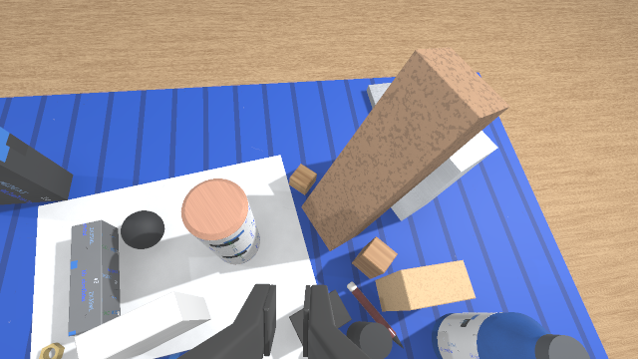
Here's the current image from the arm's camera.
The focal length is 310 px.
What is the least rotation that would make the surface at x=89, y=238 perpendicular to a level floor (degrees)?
90
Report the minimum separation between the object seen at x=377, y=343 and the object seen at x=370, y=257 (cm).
4.8
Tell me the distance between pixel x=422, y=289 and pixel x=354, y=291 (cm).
9.4
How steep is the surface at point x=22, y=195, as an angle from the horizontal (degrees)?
90
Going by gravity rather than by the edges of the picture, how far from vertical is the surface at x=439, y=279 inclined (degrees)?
90
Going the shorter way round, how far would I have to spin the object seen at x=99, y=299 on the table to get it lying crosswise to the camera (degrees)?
75
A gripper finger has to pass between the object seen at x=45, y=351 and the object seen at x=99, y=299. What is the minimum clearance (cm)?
2.4
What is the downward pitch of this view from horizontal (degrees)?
66
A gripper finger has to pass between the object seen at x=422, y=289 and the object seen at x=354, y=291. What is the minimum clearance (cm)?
0.5
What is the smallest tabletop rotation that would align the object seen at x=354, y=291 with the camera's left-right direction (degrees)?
49
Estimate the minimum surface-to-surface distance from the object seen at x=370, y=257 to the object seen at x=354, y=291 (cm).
1.7
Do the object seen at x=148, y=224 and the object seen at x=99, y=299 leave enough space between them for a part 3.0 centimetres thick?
No.
